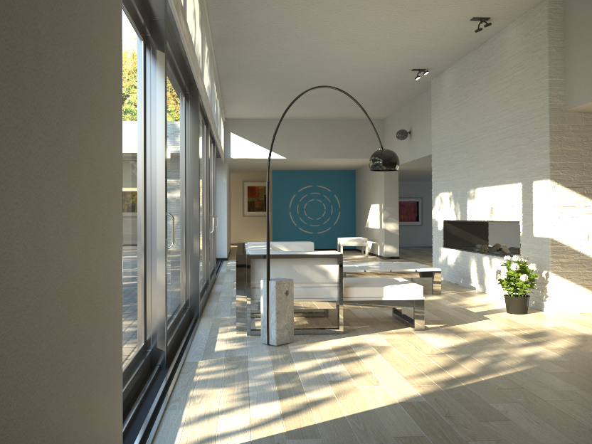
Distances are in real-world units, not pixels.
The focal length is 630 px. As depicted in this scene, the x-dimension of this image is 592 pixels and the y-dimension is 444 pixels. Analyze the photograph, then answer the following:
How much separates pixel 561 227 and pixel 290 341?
3.06 meters

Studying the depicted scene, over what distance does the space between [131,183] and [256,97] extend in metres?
7.86

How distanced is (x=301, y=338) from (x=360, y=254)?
10.00 meters

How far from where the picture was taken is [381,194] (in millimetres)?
14061

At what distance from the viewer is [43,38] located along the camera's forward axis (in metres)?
1.23

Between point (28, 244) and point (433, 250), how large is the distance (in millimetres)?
9009

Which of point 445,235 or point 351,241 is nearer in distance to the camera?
point 445,235

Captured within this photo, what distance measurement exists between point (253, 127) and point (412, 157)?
3749 mm

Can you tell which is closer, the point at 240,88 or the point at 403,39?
the point at 403,39

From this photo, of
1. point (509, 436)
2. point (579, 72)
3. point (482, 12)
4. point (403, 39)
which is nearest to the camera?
point (509, 436)

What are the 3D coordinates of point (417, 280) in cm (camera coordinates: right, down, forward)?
(177, 85, 925)

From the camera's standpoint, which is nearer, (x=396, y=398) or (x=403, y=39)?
(x=396, y=398)

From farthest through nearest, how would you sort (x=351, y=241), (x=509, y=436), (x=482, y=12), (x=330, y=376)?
(x=351, y=241) > (x=482, y=12) > (x=330, y=376) > (x=509, y=436)

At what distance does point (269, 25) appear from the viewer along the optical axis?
6917mm

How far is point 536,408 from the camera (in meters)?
3.14

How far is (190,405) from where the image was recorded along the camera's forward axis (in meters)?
3.17

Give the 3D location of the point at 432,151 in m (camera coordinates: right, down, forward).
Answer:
(2.11, -1.09, 9.76)

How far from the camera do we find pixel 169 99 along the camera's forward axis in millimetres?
4618

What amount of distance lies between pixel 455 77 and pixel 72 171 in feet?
26.2

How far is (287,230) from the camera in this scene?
1708 centimetres

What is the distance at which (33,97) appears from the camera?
117 cm

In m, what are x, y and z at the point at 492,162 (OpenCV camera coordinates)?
(2.32, -0.71, 7.51)

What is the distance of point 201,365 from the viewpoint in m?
4.03
